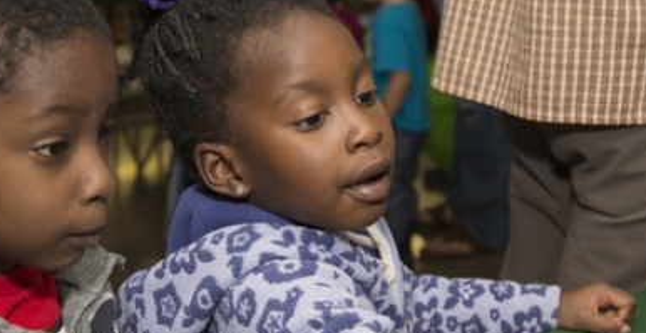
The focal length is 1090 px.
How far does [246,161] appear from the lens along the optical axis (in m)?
1.32

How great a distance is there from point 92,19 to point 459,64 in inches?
31.4

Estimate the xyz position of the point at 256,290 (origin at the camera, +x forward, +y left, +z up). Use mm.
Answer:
(1174, 71, -134)

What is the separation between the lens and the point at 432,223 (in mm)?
4522

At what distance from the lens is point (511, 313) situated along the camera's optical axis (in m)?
1.54

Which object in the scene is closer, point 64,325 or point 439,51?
point 64,325

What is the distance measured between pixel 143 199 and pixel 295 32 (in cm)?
371

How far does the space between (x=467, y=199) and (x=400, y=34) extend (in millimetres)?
736

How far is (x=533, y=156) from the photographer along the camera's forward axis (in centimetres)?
188

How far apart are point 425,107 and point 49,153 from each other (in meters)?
3.03

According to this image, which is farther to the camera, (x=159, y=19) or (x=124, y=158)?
(x=124, y=158)

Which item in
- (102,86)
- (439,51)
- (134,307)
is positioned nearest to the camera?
(102,86)

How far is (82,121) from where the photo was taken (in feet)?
3.63

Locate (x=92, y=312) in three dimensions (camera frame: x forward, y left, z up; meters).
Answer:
(1.30, 0.28, -0.17)

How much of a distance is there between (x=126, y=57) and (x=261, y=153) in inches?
224

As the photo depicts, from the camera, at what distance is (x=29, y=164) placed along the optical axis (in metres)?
1.07

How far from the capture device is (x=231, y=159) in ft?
4.39

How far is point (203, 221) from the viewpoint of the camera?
1.33 metres

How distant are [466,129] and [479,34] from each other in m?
2.36

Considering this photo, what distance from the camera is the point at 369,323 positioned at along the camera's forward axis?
107cm

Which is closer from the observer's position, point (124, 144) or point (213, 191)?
point (213, 191)

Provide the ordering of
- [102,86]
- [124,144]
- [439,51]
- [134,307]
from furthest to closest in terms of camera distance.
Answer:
[124,144], [439,51], [134,307], [102,86]

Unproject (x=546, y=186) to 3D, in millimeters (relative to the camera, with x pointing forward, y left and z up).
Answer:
(1881, -387, -35)
